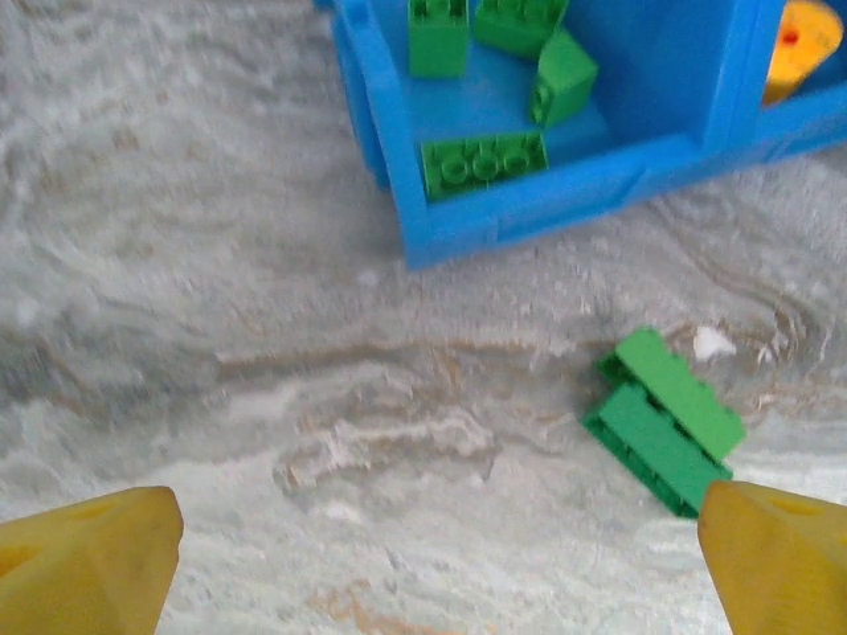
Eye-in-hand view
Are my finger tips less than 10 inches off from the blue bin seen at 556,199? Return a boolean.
True

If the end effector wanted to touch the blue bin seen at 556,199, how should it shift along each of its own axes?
2.1 inches right, 0.8 inches up and 6.4 inches forward

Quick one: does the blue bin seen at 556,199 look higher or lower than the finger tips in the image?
Higher

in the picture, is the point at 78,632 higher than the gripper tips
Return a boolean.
False

